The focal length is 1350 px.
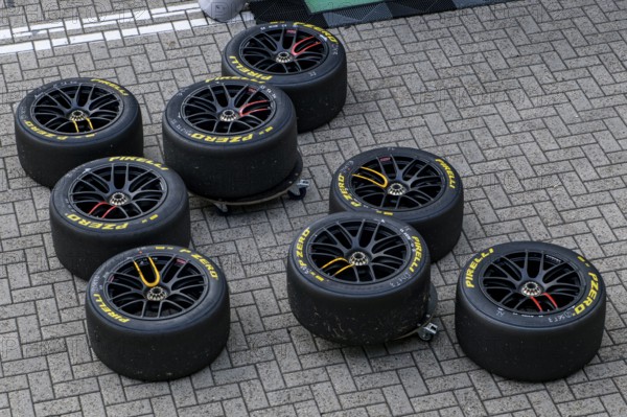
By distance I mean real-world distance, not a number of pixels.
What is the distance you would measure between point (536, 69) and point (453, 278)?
3553 mm

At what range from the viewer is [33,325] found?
11.2 metres

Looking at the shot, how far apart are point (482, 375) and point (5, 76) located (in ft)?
20.6

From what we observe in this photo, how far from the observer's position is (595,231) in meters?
12.3

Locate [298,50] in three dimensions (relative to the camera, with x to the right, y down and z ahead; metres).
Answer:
(-0.15, -1.58, 13.51)

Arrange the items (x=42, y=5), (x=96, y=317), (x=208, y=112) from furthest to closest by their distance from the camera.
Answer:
(x=42, y=5) > (x=208, y=112) > (x=96, y=317)

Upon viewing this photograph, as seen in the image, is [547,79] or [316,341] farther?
[547,79]

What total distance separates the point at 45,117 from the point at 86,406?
3224 mm

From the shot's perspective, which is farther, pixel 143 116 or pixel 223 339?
pixel 143 116

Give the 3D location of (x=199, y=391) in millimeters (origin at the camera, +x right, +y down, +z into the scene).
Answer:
(-908, 1452, 10680)

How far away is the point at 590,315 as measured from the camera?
10.5 meters

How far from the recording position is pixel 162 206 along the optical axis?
452 inches

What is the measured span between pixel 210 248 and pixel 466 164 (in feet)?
8.95

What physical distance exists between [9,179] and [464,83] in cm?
481

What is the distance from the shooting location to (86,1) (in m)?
15.3

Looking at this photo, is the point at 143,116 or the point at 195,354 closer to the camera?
the point at 195,354

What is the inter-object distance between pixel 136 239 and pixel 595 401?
396 centimetres

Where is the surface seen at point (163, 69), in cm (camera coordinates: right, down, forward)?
(-159, -147, 1427)

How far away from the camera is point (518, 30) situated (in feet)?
49.2

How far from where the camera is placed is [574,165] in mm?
13070

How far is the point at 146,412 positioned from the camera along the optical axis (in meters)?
10.5

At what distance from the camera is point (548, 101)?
13.9 m

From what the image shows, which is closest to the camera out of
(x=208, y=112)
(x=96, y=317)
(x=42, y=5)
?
(x=96, y=317)
